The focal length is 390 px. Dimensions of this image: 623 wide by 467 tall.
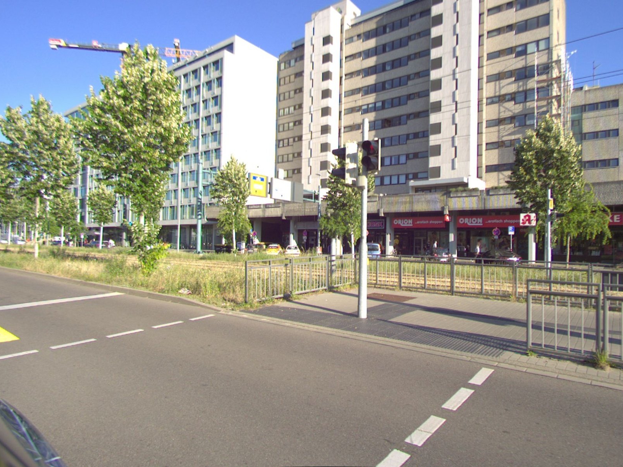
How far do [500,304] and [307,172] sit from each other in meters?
55.3

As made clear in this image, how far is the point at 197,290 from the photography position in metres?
9.70

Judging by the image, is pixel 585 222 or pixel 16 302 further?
pixel 585 222

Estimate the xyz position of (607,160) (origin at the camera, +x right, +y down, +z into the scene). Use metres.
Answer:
(36.02, -8.63, 45.58)

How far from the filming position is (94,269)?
15.1 m

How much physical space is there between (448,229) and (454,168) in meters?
8.26

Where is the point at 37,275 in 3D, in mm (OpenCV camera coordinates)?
(-9795, 1454, 14412)

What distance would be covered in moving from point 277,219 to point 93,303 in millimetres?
51159

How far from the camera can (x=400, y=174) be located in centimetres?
5474

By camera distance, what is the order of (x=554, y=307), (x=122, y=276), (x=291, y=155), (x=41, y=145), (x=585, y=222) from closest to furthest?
(x=554, y=307), (x=122, y=276), (x=41, y=145), (x=585, y=222), (x=291, y=155)

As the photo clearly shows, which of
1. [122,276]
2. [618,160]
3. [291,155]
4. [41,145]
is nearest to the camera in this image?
[122,276]

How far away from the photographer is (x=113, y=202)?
41.1 meters

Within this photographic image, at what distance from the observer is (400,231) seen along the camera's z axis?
47.8 metres

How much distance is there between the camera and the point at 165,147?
12669 mm

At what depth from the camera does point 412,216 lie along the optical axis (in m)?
46.9

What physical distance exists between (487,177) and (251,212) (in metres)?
31.3

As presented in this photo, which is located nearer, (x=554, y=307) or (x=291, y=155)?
(x=554, y=307)

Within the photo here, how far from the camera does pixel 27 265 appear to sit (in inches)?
697

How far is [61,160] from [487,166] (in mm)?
44344

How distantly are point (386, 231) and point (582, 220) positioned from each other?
2548 cm

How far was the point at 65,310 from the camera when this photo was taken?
808cm

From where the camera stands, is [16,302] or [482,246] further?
[482,246]

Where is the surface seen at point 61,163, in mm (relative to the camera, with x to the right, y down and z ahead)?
(-11783, -3243, 18947)
